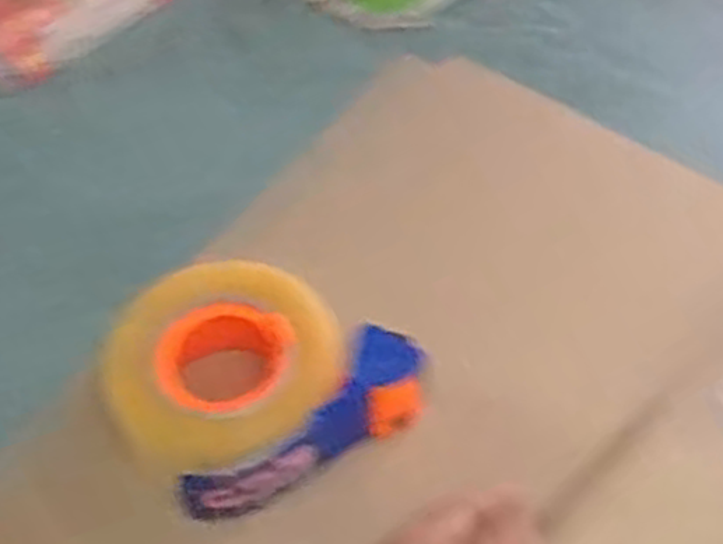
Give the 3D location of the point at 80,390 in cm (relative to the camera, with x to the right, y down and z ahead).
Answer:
(-17.1, 7.2, 60.8)

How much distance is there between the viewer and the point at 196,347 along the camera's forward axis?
0.64 metres

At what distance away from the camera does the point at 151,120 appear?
2.503 ft

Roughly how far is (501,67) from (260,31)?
204 millimetres

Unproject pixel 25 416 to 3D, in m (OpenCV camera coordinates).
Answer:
(-0.203, 0.087, 0.607)

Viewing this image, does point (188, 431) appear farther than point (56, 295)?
No

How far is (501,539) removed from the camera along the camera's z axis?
51.4 centimetres

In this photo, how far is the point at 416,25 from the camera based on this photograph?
81.4 cm

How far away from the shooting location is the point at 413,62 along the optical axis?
0.80 meters

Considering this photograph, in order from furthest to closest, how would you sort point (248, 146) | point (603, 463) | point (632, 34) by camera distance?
point (632, 34) → point (248, 146) → point (603, 463)

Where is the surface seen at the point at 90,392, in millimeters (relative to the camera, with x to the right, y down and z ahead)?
(-164, 73, 606)

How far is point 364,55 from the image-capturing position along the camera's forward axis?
802mm

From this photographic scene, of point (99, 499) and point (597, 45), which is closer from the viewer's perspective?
point (99, 499)

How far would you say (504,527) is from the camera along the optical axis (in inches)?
20.42

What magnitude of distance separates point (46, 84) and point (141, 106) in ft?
0.30

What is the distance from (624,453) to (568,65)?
36.7cm

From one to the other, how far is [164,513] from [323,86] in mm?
366

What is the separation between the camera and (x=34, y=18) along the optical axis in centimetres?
80.2

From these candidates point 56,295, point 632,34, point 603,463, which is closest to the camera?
point 603,463

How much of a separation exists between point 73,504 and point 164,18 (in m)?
0.43

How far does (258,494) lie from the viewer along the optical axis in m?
0.55

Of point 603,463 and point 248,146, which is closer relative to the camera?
point 603,463

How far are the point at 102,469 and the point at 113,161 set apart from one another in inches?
9.82
